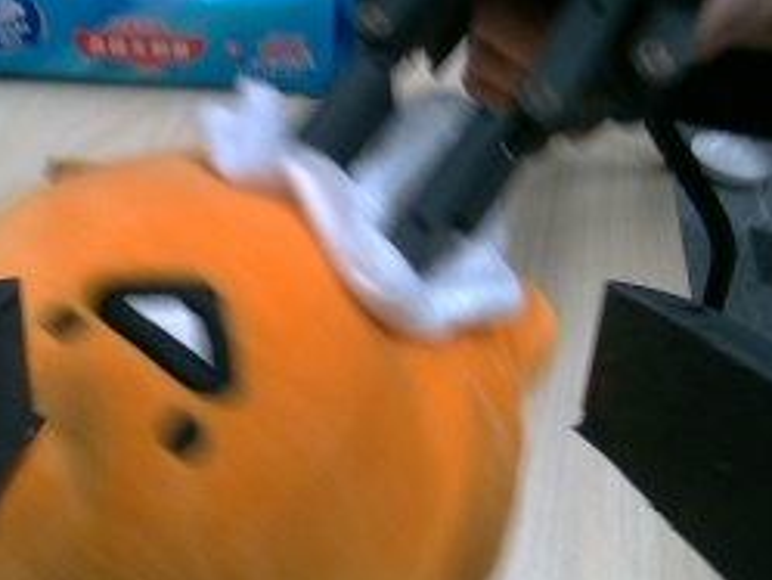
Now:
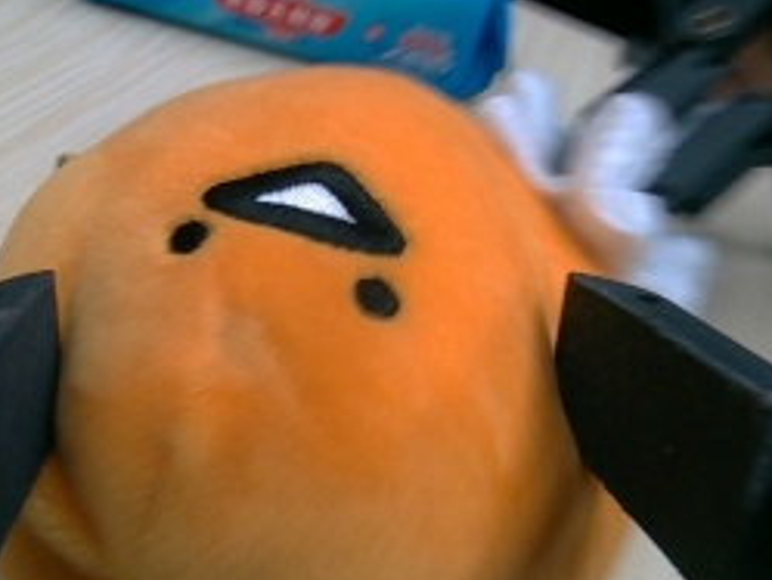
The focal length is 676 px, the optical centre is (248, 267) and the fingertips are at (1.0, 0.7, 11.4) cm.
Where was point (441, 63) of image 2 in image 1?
[302, 61]
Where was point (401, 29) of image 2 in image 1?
[257, 38]
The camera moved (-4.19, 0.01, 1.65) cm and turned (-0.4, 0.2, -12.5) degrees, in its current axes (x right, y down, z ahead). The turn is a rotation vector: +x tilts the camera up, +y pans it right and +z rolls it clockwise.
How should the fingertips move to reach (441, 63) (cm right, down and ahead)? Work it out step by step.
In image 1: (302, 61)
Lens distortion: small
With the camera's turn undone = (302, 61) rotated by (0.4, -0.2, 12.5) degrees = (344, 72)
Disparity in x = 344 − 441 = -97 px
Pixels from centre = 344 − 248 = 96 px
Depth = (focal length × move right − pixels from centre × move ahead) ÷ disparity = (676 × (-4.19) − 96 × 1.65) ÷ (-97) = (-2832.44 − 158.4) ÷ (-97) = -2990.84 ÷ (-97) = 30.8 cm
Right of the camera = (x − centre x) × depth ÷ focal length = (441 − 248) × 30.8 ÷ 676 = 8.8 cm
Down from the camera = (y − centre y) × depth ÷ focal length = (63 − 267) × 30.8 ÷ 676 = -9.3 cm
From the fingertips = (right, down, depth) − fingertips = (8.8, -9.3, 30.8) − (1.0, 0.7, 11.4) = (7.8, -10.0, 19.4) cm
Between the fingers? no
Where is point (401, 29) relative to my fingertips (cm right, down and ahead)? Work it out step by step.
In image 1: (257, 38)
Lens distortion: small
With the camera's turn undone = (257, 38) rotated by (0.4, -0.2, 12.5) degrees = (305, 40)
Disparity in x = 305 − 401 = -96 px
Pixels from centre = 305 − 248 = 57 px
Depth = (focal length × move right − pixels from centre × move ahead) ÷ disparity = (676 × (-4.19) − 57 × 1.65) ÷ (-96) = (-2832.44 − 94.05) ÷ (-96) = -2926.49 ÷ (-96) = 30.5 cm
Right of the camera = (x − centre x) × depth ÷ focal length = (401 − 248) × 30.5 ÷ 676 = 6.9 cm
Down from the camera = (y − centre y) × depth ÷ focal length = (29 − 267) × 30.5 ÷ 676 = -10.7 cm
From the fingertips = (right, down, depth) − fingertips = (6.9, -10.7, 30.5) − (1.0, 0.7, 11.4) = (5.9, -11.4, 19.1) cm
Between the fingers? no
